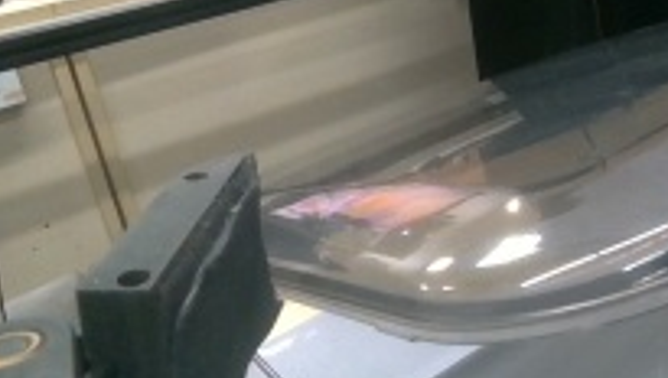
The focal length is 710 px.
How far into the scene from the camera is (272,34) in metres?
1.496

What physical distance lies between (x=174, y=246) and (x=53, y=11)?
1.273 m

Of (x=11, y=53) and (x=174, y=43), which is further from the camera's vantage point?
(x=174, y=43)

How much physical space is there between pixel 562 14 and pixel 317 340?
1.233 meters

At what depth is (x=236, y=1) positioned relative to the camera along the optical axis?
104.9 centimetres

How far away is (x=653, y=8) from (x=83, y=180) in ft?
3.847

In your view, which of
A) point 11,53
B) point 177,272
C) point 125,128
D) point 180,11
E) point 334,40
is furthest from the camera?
point 334,40

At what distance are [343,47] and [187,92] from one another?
0.371 m

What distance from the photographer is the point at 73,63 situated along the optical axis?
130.1 cm

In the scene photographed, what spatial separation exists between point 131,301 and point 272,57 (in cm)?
147.2

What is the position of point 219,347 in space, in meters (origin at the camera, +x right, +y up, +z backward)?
(-0.013, -0.018, -0.085)

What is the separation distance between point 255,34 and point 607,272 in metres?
1.450

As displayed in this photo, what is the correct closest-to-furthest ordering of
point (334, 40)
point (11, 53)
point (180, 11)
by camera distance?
1. point (11, 53)
2. point (180, 11)
3. point (334, 40)

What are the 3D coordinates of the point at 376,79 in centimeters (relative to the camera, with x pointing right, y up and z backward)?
(10.3, 25.8, -166.1)

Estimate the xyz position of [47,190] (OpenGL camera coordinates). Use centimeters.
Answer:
(-51.3, -0.2, -133.2)

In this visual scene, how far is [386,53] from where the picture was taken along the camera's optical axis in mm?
1653

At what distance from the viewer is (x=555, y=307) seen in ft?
0.269

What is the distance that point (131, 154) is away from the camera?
1.416 m

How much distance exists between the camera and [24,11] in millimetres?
1217

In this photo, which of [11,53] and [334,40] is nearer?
[11,53]

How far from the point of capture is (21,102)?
1262mm

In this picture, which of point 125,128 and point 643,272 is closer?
point 643,272

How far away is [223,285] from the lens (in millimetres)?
86
